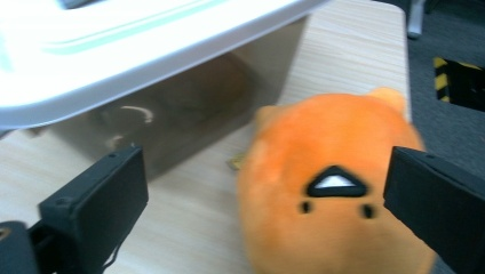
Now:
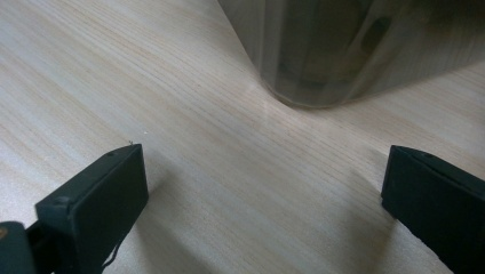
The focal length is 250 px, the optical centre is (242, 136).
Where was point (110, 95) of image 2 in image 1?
[22, 205]
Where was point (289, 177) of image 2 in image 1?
hidden
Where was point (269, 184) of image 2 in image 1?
hidden
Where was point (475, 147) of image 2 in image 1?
[218, 184]
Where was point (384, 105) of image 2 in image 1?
[177, 172]
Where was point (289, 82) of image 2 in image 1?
hidden
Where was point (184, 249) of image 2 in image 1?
out of view
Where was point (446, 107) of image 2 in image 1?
[208, 165]
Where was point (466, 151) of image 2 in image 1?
[214, 187]
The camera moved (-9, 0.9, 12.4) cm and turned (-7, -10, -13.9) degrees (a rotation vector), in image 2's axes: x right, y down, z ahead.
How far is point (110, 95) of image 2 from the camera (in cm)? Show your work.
Same point in image 1: (22, 205)
Lens distortion: small
Corrected for the turn = (22, 205) rotated by (7, 10, 13.9) degrees = (87, 125)
Disparity in y = 125 - 95 = 30 px
Pixels from centre = 125 - 136 = -11 px
Depth = (focal length * move down - pixels from centre * move ahead) / disparity = (250 * 0.9 - (-11) * 12.4) / 30 = (225 - (-136.4)) / 30 = 361.4 / 30 = 12.0 cm
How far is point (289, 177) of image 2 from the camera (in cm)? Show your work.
Same point in image 1: hidden, so can't triangulate
Depth: about 10.2 cm
